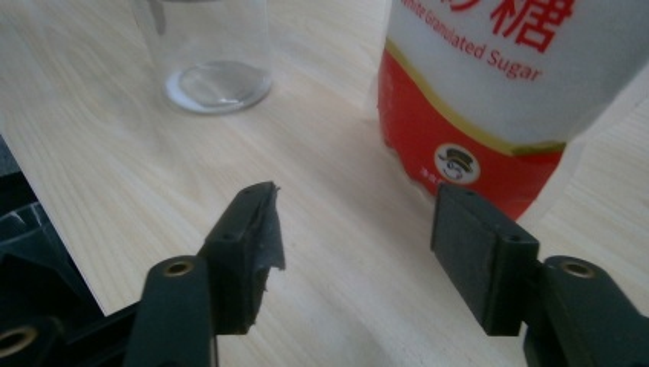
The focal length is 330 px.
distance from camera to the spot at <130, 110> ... 23.4cm.
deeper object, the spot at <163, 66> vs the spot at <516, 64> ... The spot at <163, 66>.
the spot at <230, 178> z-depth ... 19.6cm.
